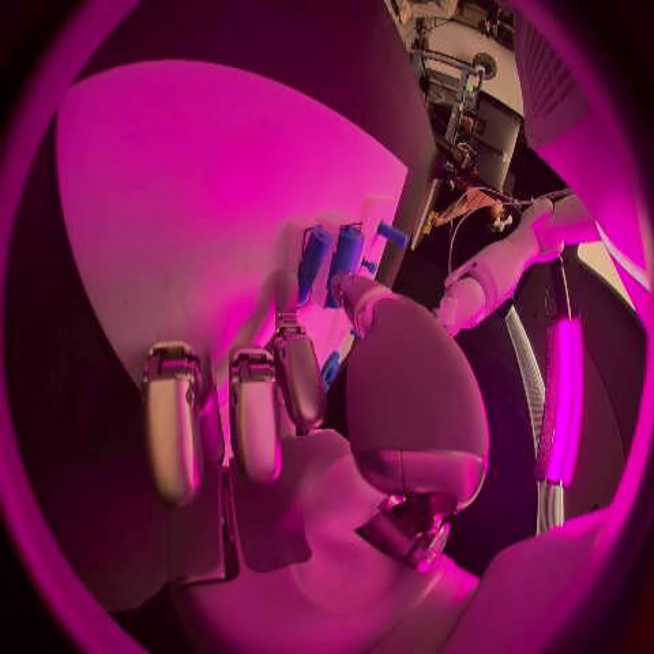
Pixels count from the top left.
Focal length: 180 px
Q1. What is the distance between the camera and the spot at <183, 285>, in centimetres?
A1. Looks like 7.0 centimetres.

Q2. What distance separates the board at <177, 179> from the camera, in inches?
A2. I'd say 1.9 inches.

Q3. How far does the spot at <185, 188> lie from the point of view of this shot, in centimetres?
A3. The spot at <185, 188> sits about 5.4 centimetres away.

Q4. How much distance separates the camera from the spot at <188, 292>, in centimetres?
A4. The depth is 7.4 centimetres.

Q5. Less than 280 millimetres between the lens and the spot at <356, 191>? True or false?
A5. true

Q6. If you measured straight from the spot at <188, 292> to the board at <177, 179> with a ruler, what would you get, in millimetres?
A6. My estimate is 42 millimetres.

